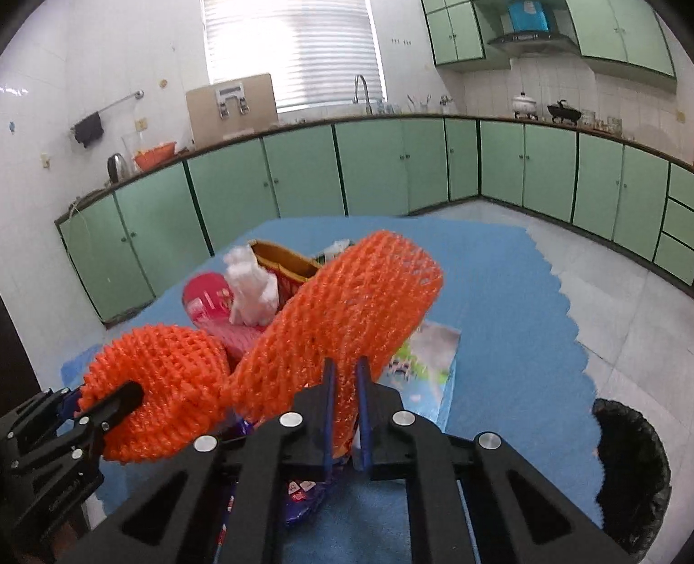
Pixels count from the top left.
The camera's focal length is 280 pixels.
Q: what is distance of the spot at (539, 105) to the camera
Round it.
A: That's 171 cm.
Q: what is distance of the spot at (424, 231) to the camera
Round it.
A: That's 45 cm.
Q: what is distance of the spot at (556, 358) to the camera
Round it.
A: That's 18 cm.
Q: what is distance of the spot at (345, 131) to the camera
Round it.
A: That's 154 cm.
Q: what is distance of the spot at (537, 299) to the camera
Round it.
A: That's 25 cm.
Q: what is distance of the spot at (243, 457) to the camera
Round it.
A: That's 6 cm.
